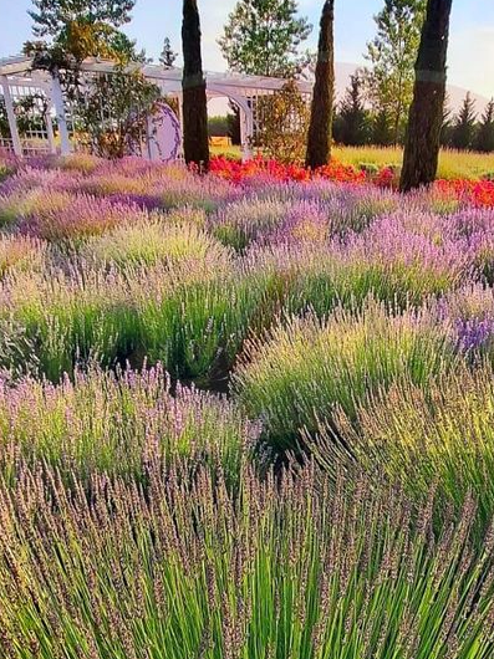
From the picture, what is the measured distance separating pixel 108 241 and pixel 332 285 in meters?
1.93

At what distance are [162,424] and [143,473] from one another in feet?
0.67

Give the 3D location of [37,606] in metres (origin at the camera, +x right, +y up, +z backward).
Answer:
(-0.43, -0.57, -1.53)

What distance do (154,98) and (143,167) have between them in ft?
38.8

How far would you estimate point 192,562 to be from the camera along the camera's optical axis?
1591 mm

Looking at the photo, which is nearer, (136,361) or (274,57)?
(136,361)

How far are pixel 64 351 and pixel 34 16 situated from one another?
34865 millimetres

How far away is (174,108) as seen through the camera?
2992 cm

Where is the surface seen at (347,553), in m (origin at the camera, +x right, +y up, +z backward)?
(0.21, -0.48, -1.55)

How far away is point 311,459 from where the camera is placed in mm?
2248

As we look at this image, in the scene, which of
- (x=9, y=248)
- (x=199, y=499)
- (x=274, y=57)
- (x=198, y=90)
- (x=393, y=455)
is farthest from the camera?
(x=274, y=57)

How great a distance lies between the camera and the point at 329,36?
1628 centimetres

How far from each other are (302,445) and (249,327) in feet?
5.70

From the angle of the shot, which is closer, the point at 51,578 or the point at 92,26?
the point at 51,578

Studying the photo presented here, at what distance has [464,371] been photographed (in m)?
2.84

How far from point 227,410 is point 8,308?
175 centimetres

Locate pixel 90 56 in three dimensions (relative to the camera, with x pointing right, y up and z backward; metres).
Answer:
(-4.25, 7.32, -24.15)

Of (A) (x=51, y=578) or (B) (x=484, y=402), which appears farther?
(B) (x=484, y=402)

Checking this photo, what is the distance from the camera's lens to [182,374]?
4.59 m

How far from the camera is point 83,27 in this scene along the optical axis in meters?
24.0

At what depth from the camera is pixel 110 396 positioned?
3.22 metres

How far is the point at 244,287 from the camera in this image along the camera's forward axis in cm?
511

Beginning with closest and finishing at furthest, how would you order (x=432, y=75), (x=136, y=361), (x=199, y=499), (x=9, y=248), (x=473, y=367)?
1. (x=199, y=499)
2. (x=473, y=367)
3. (x=136, y=361)
4. (x=9, y=248)
5. (x=432, y=75)
